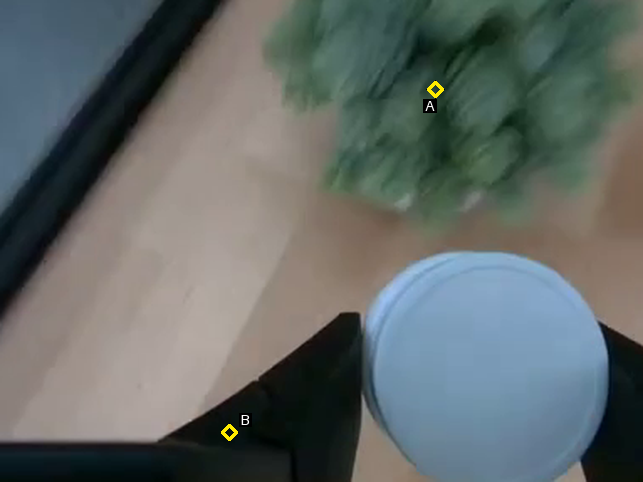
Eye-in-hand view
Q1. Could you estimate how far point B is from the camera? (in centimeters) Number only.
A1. 6.4

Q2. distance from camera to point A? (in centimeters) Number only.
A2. 17.6

